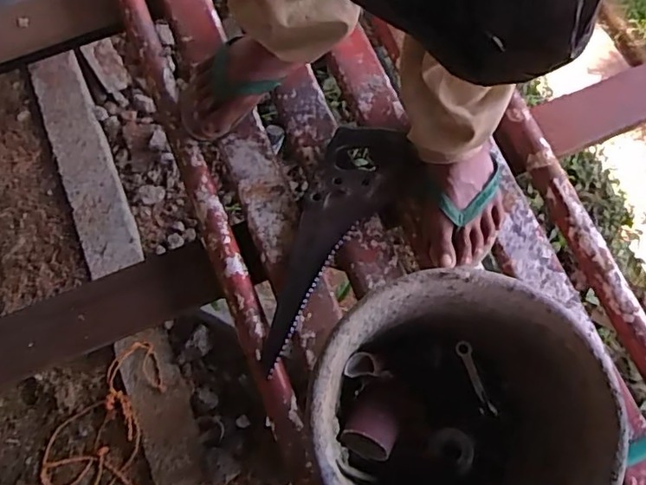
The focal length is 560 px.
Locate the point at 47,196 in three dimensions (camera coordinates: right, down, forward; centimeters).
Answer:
(-92.4, -15.5, 189.1)

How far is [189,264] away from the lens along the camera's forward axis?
791mm

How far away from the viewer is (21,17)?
931 millimetres

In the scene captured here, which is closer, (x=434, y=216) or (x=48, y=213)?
(x=434, y=216)

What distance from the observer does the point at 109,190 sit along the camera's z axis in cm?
185.7

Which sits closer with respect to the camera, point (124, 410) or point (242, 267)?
point (242, 267)

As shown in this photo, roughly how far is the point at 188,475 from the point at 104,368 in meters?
0.42

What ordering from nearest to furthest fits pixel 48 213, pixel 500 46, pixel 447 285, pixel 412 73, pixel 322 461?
pixel 500 46 < pixel 322 461 < pixel 447 285 < pixel 412 73 < pixel 48 213

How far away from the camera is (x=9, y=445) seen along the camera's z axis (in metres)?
1.65

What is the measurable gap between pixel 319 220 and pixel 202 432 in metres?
1.10

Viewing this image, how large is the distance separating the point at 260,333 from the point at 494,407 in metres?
0.30

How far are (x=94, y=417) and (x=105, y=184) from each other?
74.1cm

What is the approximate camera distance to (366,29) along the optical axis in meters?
0.89

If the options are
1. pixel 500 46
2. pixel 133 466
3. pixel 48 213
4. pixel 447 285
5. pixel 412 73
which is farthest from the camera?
pixel 48 213

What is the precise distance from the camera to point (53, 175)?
1905 millimetres

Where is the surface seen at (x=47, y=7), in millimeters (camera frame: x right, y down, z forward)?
(-462, -393, 945)

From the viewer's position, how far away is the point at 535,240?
773 mm

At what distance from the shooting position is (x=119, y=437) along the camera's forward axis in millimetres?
1647

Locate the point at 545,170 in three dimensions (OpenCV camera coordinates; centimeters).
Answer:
(31.8, -10.3, 80.7)

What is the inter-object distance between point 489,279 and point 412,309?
9.0 centimetres

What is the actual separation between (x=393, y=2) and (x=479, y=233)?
17.56 inches

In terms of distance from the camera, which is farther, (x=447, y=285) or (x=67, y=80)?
(x=67, y=80)

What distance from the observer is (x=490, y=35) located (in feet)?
1.13
